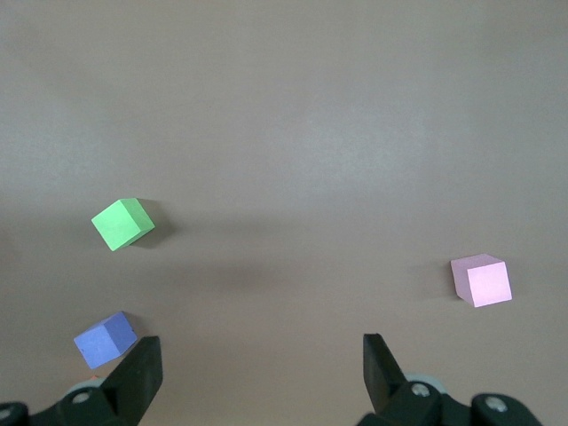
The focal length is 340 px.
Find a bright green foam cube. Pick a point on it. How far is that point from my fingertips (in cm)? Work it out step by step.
Where the fingertips would meet: pixel (263, 339), depth ≈ 16.4 cm
Bright green foam cube: pixel (122, 222), depth ≈ 52.9 cm
Forward = object depth − fingertip depth = 52.9 − 16.4 = 36.5 cm
Right of the fingertips ≈ -24.2 cm
Down from the fingertips ≈ -4.7 cm
Distance = √(forward² + right² + down²) = √(36.5² + (-24.2)² + (-4.7)²) = 44.0 cm
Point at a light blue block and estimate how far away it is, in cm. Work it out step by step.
Location: (111, 336)
Opposite edges: (96, 323), (116, 358)
Apparent span = √((116 − 96)² + (358 − 323)²) = 40 px
Actual span ≈ 6.5 cm
Distance from the camera = focal length × actual span ÷ apparent span = 340 × 6.5 ÷ 40 = 55.2 cm
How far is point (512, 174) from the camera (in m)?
0.56
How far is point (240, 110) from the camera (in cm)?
56.7
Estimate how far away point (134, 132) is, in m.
0.58
